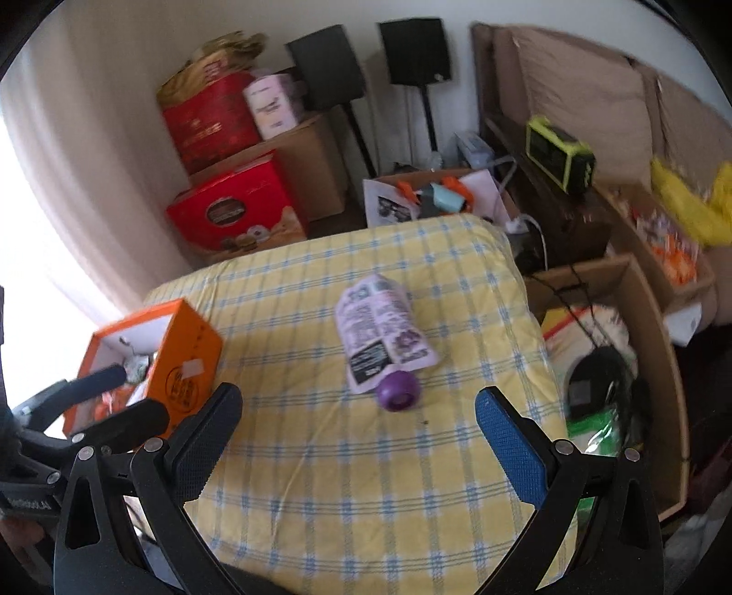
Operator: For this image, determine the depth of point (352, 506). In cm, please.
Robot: 16.2cm
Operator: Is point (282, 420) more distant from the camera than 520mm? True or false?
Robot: false
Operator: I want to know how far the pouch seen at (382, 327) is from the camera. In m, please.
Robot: 0.225m
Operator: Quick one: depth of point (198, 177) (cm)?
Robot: 59.7cm
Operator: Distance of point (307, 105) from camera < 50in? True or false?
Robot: true
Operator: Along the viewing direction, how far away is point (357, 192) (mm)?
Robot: 927mm
